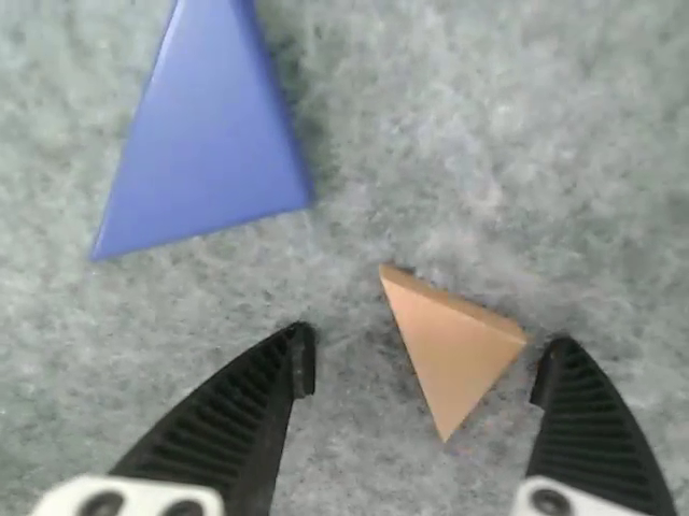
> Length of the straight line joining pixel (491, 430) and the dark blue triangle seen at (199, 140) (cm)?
10.0
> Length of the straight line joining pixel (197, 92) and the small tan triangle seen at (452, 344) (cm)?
7.0
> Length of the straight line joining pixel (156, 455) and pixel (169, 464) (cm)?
0.3
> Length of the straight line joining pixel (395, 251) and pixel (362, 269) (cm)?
0.9
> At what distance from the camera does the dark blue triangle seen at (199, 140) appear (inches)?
3.4
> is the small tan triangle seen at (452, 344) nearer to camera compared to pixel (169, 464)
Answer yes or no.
No
